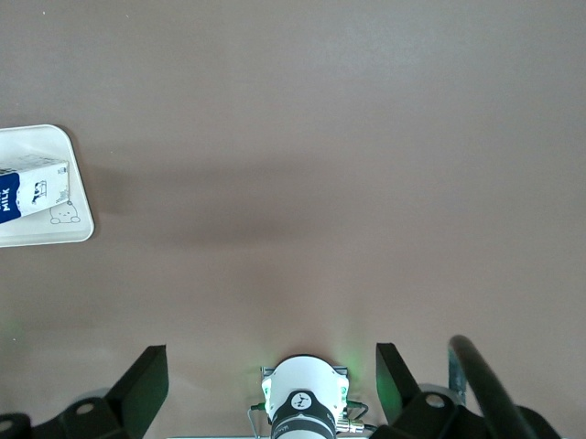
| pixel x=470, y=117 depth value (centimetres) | 58.5 |
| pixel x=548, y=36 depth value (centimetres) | 54.0 |
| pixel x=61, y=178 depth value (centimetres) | 63.4 |
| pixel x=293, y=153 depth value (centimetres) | 62.0 |
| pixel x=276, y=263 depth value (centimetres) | 69.4 |
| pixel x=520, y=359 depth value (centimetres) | 74.0 |
